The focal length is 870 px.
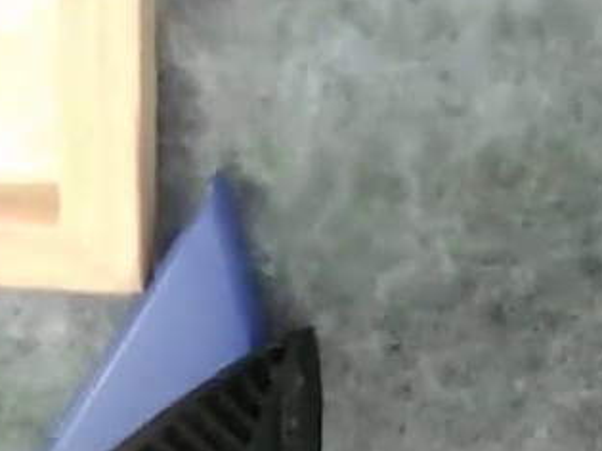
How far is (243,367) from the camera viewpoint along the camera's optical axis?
0.113 m

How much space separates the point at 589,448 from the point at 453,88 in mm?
60

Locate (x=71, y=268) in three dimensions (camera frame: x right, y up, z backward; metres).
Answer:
(-0.031, -0.006, -0.120)

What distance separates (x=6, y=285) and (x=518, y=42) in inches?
3.03

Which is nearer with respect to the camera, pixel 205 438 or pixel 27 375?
pixel 205 438

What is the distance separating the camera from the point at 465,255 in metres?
0.125

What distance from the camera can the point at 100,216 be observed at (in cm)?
11.8

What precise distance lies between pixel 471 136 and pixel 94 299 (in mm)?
60

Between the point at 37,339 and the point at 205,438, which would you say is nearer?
the point at 205,438

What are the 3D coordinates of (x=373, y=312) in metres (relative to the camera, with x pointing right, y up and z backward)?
(0.011, -0.013, -0.128)

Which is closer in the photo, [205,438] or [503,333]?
[205,438]

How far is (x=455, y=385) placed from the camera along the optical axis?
0.430 ft

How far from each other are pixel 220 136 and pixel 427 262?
0.035 meters

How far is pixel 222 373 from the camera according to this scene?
11.3 centimetres

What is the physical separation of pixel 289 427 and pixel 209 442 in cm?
1.3

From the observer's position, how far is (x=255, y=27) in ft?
0.386

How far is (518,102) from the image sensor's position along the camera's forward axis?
0.118 meters

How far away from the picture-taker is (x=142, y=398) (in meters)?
0.127

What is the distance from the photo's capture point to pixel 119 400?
0.416 ft

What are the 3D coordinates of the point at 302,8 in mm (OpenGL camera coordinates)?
(0, 29, -116)
